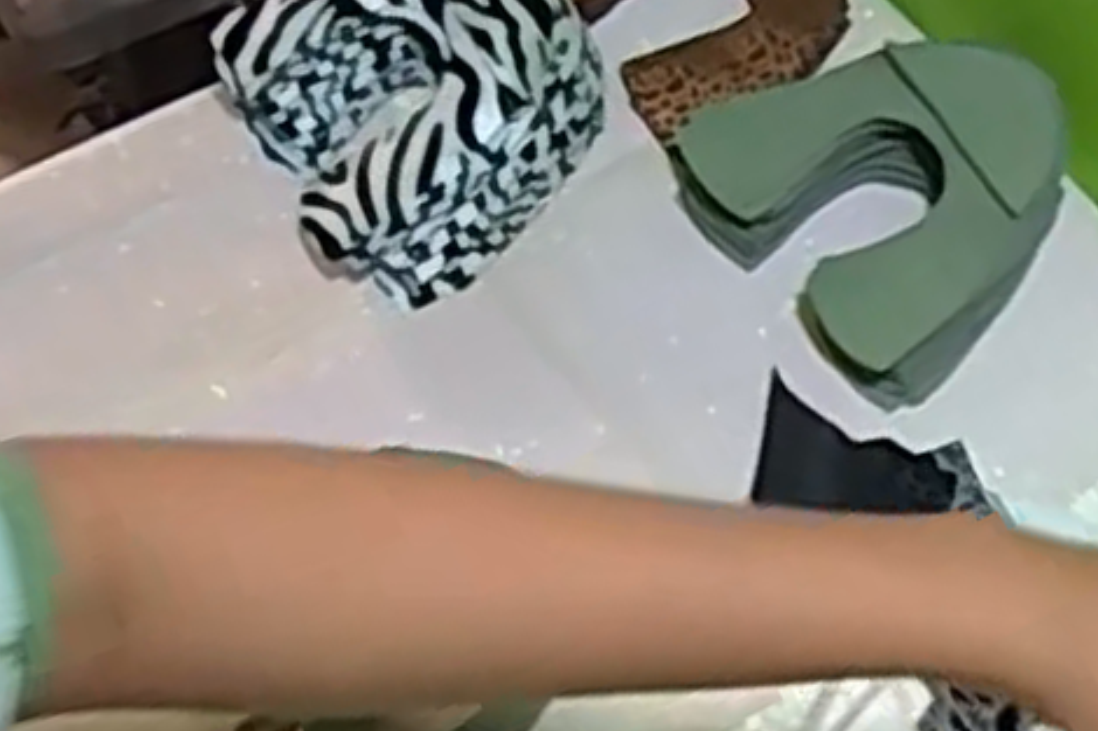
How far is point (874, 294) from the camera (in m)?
0.76
